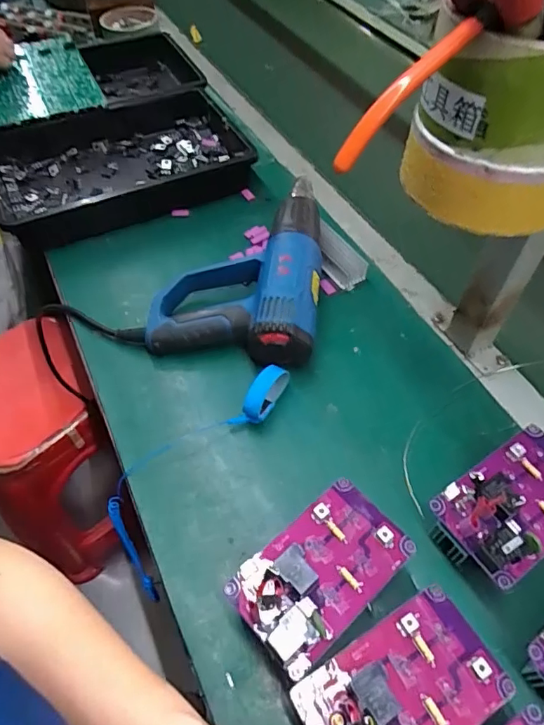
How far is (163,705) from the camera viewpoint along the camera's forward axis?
29.6 cm

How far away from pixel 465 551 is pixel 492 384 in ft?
0.694

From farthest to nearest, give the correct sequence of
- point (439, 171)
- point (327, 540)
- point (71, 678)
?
point (327, 540) → point (439, 171) → point (71, 678)

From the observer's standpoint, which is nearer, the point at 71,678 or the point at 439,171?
the point at 71,678

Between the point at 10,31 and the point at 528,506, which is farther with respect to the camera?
the point at 10,31

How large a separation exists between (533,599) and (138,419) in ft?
1.356

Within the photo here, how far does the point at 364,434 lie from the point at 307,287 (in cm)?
17.3

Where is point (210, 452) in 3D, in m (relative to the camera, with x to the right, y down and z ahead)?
(-0.064, 0.093, 0.527)

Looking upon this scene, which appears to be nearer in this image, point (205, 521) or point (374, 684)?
point (374, 684)

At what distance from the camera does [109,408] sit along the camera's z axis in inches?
21.70

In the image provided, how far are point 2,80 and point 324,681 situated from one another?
0.906m

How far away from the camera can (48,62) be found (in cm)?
79.0

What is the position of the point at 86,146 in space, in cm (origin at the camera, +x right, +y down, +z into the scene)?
(-29.3, -34.2, 78.6)

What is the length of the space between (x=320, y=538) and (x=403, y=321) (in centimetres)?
31.2

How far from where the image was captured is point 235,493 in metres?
0.498

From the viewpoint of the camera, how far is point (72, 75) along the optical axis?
0.771 meters

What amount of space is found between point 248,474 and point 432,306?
0.316 metres

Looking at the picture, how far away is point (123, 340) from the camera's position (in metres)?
0.599

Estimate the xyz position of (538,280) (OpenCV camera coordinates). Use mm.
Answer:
(312, -96, 590)

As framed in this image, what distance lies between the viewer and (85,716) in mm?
290

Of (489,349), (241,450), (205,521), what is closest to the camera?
(205,521)

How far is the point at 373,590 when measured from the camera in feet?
1.313

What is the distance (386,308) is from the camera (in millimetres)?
638
